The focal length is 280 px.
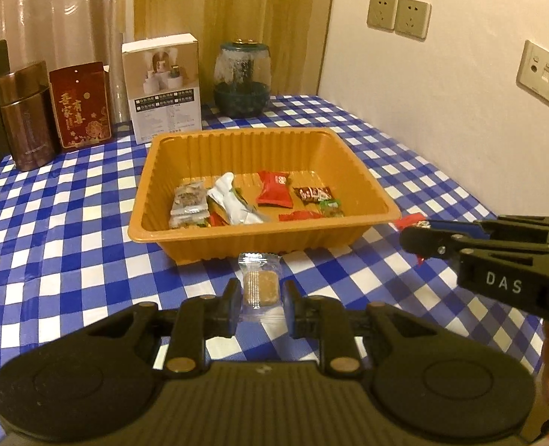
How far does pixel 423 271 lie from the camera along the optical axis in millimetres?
305

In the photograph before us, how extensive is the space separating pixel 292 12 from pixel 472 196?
59.9 cm

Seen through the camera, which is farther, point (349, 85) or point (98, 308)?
point (349, 85)

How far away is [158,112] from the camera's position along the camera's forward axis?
44.8 centimetres

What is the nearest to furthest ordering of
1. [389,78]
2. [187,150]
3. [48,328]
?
[48,328] → [187,150] → [389,78]

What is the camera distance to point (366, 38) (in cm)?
54.7

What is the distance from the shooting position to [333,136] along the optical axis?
0.399 meters

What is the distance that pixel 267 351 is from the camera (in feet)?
0.738

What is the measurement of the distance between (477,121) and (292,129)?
362mm

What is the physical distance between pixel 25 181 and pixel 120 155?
195 mm

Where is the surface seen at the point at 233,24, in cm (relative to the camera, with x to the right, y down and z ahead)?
(-8.9, -45.5, 51.7)

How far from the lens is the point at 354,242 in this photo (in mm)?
332

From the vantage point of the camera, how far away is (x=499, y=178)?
392mm

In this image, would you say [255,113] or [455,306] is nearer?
[455,306]

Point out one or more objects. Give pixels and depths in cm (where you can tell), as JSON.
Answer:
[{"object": "clear-wrapped snack", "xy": [260, 285]}, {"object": "white carton", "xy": [166, 89], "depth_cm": 42.5}, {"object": "red tin", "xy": [80, 106], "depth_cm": 38.0}, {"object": "red pillow-shaped pouch", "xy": [275, 190], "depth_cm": 36.2}, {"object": "brown metal flask", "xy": [26, 117]}, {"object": "desk", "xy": [65, 205], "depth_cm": 31.9}]

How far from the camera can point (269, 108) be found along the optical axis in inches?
25.16

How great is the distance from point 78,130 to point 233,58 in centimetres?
33.2

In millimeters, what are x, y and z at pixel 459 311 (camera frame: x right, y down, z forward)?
(216, 104, 262)
